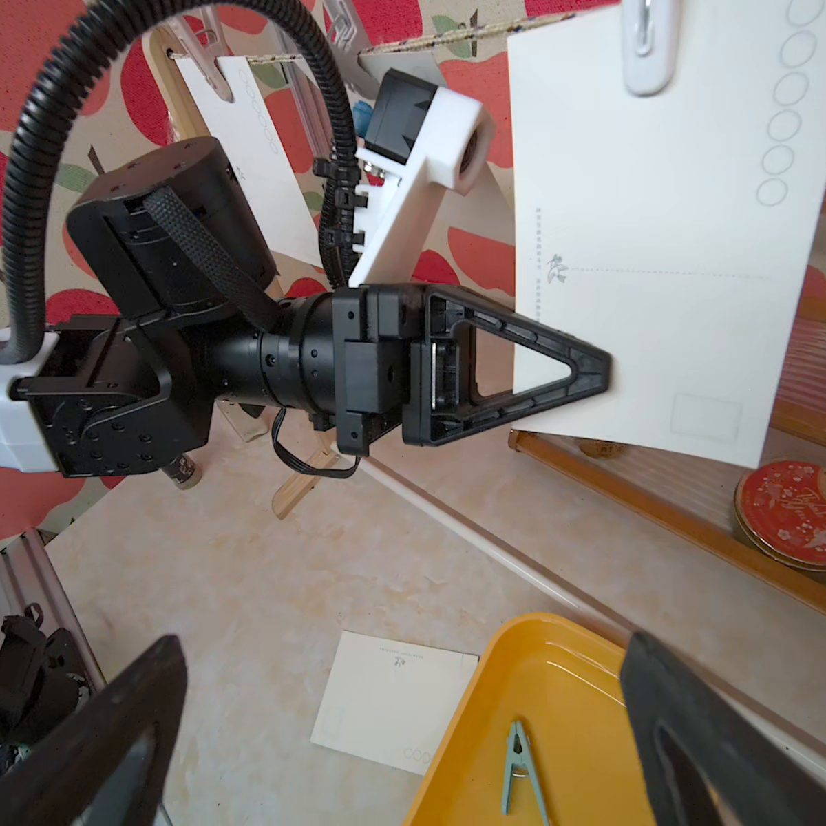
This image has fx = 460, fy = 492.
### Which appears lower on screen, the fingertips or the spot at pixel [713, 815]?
the spot at pixel [713, 815]

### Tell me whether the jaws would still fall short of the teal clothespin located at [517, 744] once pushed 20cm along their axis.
no

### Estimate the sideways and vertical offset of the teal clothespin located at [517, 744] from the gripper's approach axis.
right: 9.6cm; down: 32.2cm

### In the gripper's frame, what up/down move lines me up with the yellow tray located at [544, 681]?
down: 30.0cm

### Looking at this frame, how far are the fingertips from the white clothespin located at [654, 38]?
around 18.0cm

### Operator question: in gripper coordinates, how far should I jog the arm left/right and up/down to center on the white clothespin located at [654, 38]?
right: 7.8cm; up: 11.7cm

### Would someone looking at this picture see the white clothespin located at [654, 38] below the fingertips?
no

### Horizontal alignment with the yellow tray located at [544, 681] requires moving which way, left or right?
right

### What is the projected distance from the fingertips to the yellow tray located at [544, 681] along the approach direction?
around 19.9cm

